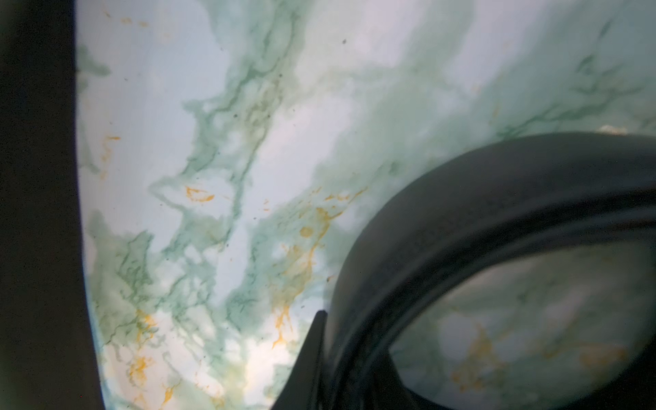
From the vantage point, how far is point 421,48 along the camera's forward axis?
6.3 centimetres

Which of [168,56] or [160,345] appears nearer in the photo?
[168,56]

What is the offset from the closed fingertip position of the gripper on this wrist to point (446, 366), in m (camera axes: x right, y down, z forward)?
(0.045, 0.018, 0.002)

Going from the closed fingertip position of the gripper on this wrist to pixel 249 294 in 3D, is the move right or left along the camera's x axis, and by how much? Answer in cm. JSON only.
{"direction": "left", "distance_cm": 4.0}

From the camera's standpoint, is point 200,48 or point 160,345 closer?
point 200,48

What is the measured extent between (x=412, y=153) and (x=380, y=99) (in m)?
0.018

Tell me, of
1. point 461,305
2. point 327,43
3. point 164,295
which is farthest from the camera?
point 164,295

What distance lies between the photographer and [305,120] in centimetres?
7.4

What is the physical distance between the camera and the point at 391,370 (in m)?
0.057

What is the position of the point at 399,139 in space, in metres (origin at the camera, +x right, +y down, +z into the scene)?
(0.019, -0.015, 0.071)

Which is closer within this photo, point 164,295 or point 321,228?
point 321,228

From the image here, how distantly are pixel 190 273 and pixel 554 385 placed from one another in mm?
158

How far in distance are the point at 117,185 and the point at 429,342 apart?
14.3cm

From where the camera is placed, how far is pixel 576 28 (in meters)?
0.056

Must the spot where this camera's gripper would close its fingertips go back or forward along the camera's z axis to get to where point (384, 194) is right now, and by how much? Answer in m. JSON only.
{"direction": "back", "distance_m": 0.018}

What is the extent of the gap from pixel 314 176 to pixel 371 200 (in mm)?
21

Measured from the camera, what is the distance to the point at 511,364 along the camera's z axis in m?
0.091

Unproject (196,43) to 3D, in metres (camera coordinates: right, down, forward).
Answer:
(-0.045, -0.044, 0.072)

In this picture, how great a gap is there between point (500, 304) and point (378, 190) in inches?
2.36

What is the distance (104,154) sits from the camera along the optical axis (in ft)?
0.299

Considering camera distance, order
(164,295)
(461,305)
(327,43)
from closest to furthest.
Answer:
(327,43)
(461,305)
(164,295)

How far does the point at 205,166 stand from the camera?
85 mm

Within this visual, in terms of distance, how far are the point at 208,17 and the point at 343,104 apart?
4.7 centimetres

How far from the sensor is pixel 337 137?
0.074 m

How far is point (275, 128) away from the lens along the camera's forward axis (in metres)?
0.076

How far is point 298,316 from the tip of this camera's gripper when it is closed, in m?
0.019

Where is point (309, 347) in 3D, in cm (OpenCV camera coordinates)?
(-0.9, 4.2, 6.6)
